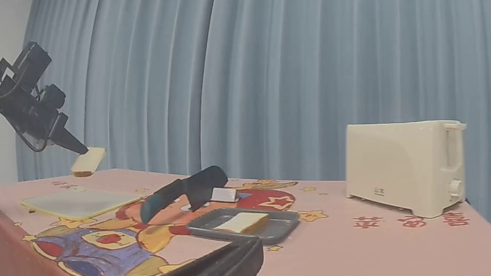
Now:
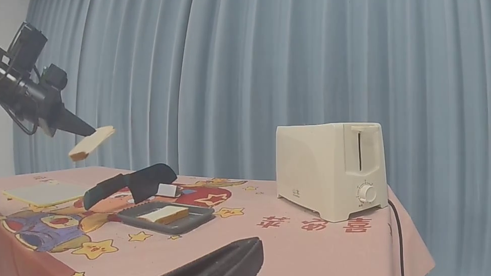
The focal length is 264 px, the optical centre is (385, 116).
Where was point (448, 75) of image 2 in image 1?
[478, 75]
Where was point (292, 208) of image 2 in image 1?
[374, 207]
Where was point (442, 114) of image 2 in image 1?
[472, 113]
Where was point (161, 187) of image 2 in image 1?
[215, 191]
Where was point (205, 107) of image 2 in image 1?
[228, 107]
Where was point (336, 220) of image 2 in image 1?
[432, 216]
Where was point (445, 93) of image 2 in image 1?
[475, 93]
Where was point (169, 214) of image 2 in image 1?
[253, 222]
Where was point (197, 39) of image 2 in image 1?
[220, 37]
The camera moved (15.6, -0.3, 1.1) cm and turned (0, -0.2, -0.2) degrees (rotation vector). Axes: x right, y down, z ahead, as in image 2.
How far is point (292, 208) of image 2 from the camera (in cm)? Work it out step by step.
Match in image 1: (374, 207)
Lens distortion: too large to triangulate
Depth ≈ 46.9 cm
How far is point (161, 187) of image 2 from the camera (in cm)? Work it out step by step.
Match in image 1: (215, 191)
Lens distortion: too large to triangulate
Depth ≈ 47.2 cm
